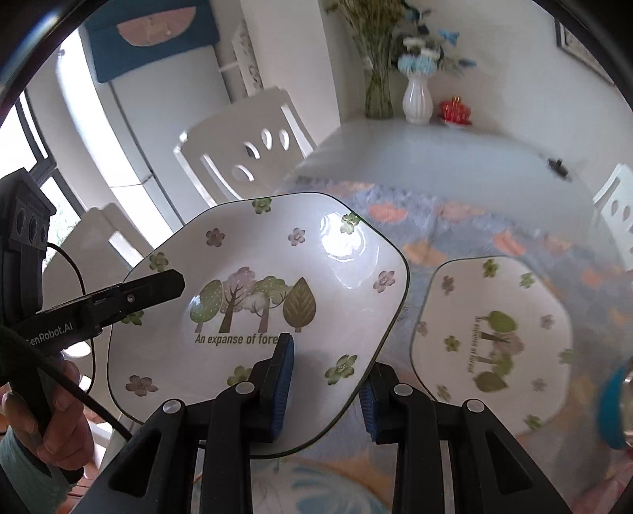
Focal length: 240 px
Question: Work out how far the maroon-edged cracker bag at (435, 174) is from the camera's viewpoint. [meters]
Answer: There isn't a maroon-edged cracker bag in this view.

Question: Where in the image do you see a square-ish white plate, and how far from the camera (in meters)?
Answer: (257, 316), 0.151 m

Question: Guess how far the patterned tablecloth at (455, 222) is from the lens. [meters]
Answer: Roughly 0.305 m from the viewpoint.

